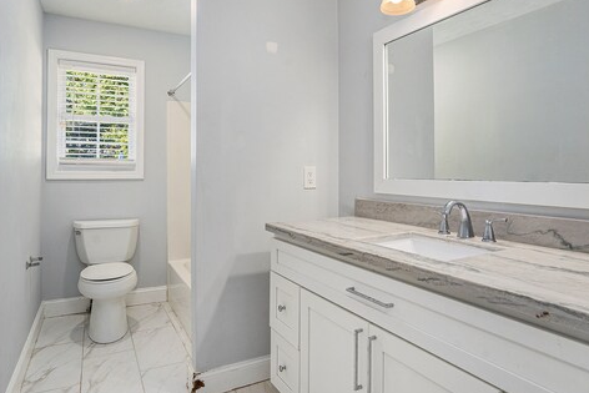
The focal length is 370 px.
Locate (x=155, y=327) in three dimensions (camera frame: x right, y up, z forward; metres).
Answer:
(-1.00, -0.93, 2.77)

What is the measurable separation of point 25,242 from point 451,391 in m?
2.30

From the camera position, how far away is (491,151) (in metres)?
1.40

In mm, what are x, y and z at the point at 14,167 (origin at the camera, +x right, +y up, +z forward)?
(-1383, 148, 1865)

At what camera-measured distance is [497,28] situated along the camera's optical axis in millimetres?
1348

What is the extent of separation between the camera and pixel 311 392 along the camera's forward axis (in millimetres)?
1487

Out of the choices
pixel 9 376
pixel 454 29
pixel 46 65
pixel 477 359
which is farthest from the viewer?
pixel 46 65

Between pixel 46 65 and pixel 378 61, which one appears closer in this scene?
pixel 378 61

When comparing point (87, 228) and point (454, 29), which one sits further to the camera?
point (87, 228)

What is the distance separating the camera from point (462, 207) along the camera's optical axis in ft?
4.53

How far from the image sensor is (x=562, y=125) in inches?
46.2

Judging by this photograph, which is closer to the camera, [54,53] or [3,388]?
[3,388]

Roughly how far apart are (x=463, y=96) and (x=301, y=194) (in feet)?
3.32

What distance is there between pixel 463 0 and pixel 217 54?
3.87ft

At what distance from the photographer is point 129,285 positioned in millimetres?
2551

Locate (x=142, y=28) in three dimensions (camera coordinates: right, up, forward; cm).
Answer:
(-130, 145, 311)

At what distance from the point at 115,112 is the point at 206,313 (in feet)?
6.65

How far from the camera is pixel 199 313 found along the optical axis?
6.36ft

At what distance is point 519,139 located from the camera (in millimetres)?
1301

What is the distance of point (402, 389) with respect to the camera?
1062mm

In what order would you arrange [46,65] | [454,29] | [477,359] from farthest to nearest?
[46,65] → [454,29] → [477,359]

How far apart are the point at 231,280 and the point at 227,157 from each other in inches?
25.5

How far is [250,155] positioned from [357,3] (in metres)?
1.06
